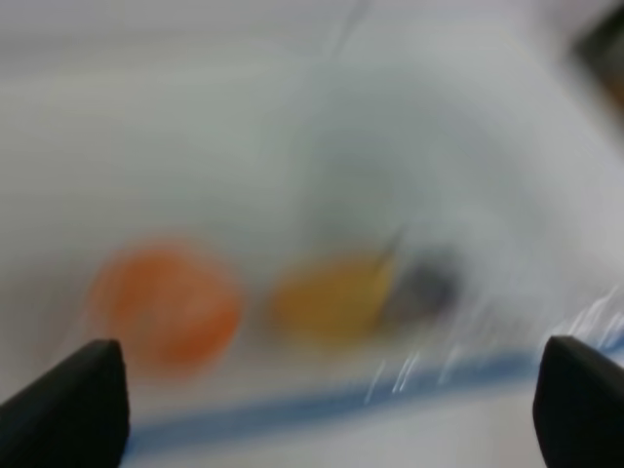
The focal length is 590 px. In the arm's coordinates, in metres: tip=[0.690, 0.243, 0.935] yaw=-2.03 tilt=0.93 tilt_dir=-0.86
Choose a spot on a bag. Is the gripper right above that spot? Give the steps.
Bag: pixel (322, 195)
Spot straight below the gripper: (124, 456)
Error right in the image ≈ 0.112 m
Error up in the image ≈ 0.173 m
Image right, in the arm's axes = (cos(yaw), sin(yaw)) = (cos(-2.03), sin(-2.03)) = (-0.443, -0.896)
Image up, in the arm's axes = (-sin(yaw), cos(yaw)) = (0.896, -0.443)
Move = error right × image right + error up × image up = 0.112 × (-0.443, -0.896) + 0.173 × (0.896, -0.443) = (0.105, -0.177) m
Goal = tip + move = (0.690, 0.243) + (0.105, -0.177) = (0.795, 0.066) m
Distance to move = √(0.105² + (-0.177)²) = 0.206 m
Lined up (within 0.02 m)? 0.206 ≥ 0.02, so no
